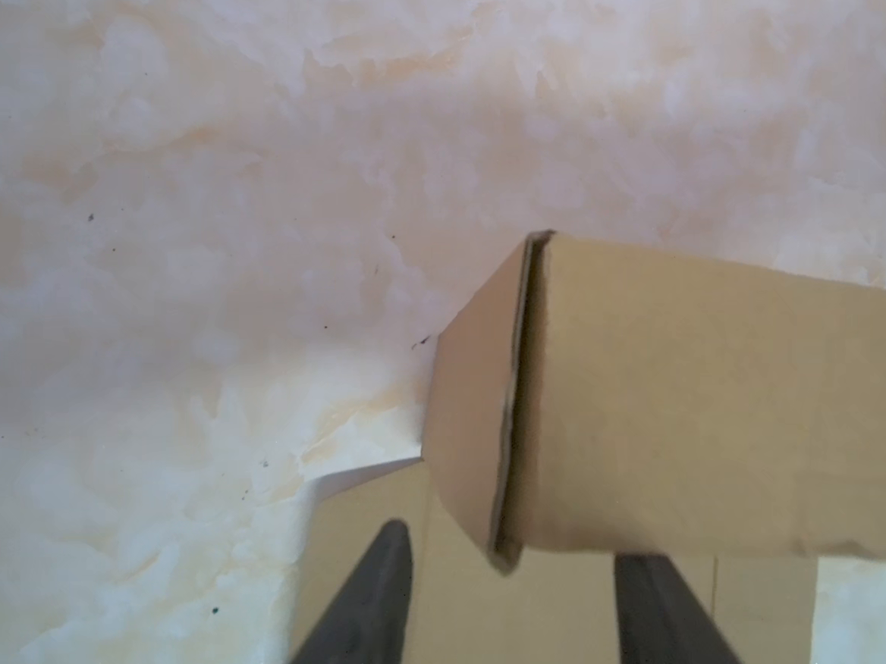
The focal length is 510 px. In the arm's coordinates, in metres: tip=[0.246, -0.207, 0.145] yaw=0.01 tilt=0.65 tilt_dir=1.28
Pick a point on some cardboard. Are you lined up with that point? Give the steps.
Cardboard: at (669, 403)
Where the gripper would land if it went straight down: (507, 554)
Error right in the image ≈ 0.025 m
Error up in the image ≈ 0.027 m
Image right, in the arm's axes = (cos(yaw), sin(yaw)) = (cos(0.01), sin(0.01)) = (1.000, 0.010)
Image up, in the arm's axes = (-sin(yaw), cos(yaw)) = (-0.010, 1.000)
Move = error right · image right + error up · image up = 0.025 · (1.000, 0.010) + 0.027 · (-0.010, 1.000) = (0.025, 0.027) m
New position = tip + move = (0.246, -0.207) + (0.025, 0.027) = (0.271, -0.180) m
Distance to move = √(0.025² + 0.027²) = 0.037 m
Lined up (within 0.02 m)? 0.037 ≥ 0.02, so no
